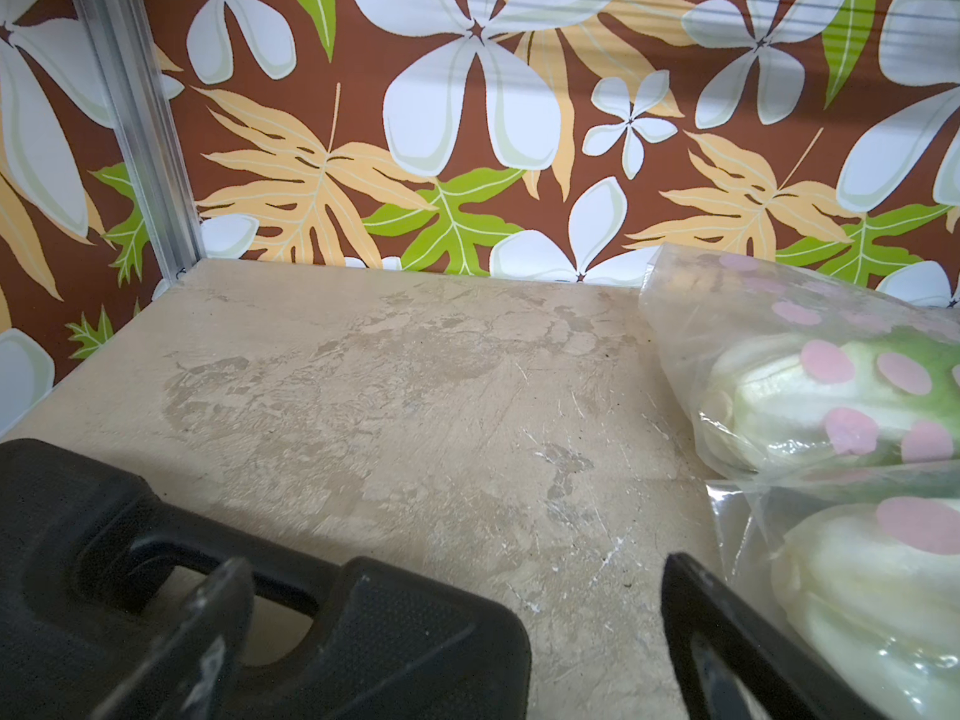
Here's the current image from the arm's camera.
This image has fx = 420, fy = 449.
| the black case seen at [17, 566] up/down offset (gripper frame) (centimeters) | down 3.4 |
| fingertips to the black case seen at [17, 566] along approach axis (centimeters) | 2.8 |
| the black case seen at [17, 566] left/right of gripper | left |
